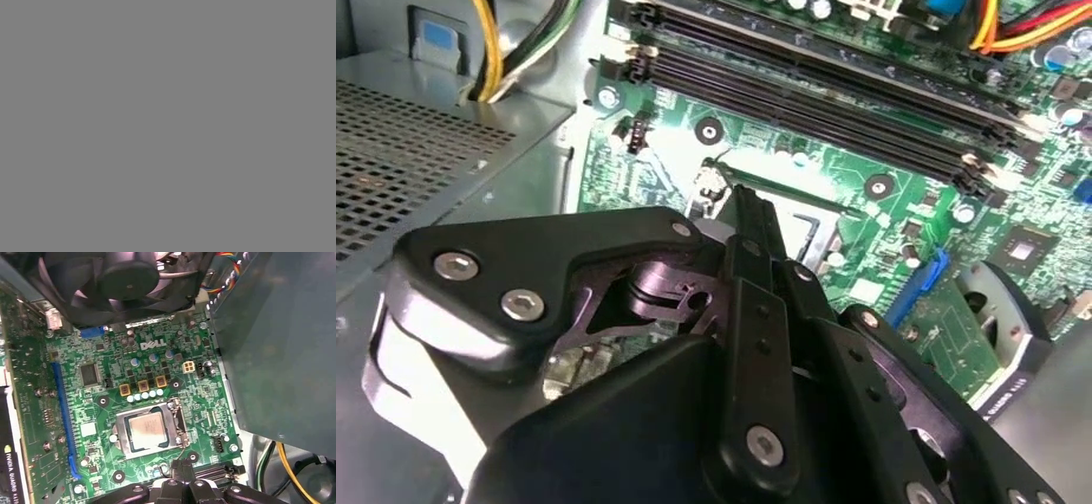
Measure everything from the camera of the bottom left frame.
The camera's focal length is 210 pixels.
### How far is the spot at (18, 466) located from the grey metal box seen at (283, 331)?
I get 186 millimeters.

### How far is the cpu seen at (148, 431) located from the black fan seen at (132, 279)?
I get 138 millimeters.

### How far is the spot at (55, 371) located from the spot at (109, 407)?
I get 62 millimeters.

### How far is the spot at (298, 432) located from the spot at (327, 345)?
I get 62 millimeters.

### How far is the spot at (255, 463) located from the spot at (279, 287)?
I get 179 millimeters.

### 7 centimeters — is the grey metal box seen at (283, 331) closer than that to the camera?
nope

